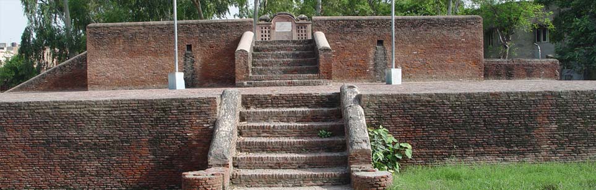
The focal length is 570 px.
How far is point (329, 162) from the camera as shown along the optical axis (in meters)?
6.92

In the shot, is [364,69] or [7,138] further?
[364,69]

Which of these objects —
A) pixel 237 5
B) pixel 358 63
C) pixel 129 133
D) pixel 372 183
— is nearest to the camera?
pixel 372 183

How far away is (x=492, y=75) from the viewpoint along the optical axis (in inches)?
653

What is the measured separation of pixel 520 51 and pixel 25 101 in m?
31.1

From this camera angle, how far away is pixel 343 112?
24.9 ft

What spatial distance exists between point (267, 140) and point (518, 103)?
3.45 meters

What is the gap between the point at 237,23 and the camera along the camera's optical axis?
14875 millimetres

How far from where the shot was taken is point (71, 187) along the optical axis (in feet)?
24.8

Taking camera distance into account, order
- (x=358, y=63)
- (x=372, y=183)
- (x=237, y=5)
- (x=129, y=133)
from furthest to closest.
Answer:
(x=237, y=5), (x=358, y=63), (x=129, y=133), (x=372, y=183)

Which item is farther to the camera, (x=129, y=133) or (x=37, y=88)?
(x=37, y=88)

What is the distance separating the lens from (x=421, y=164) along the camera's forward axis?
7.60 meters

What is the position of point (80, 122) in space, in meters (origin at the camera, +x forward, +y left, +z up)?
(7.59, 2.91, -0.37)

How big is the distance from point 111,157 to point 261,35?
9.43 m

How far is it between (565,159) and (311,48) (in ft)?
25.2

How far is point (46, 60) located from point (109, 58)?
1921cm

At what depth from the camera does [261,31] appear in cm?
1645

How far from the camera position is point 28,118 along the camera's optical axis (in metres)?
7.60

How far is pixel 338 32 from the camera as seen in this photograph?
14.9 meters

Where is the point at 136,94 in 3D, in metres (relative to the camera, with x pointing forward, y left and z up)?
(9.48, 2.70, 0.02)

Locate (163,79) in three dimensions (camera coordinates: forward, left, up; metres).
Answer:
(15.13, 3.59, 0.42)

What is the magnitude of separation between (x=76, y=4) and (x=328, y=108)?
2790 centimetres

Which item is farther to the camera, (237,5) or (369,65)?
(237,5)
